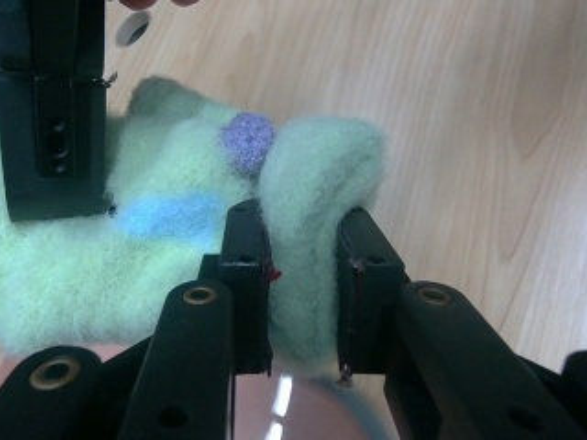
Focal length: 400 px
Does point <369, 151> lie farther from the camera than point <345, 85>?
no
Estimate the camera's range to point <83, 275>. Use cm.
approximately 8.9 centimeters
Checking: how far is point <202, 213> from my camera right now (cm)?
approximately 9.6 centimeters
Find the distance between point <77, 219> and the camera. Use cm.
approximately 9.4 centimeters
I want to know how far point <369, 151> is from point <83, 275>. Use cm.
approximately 7.3 centimeters
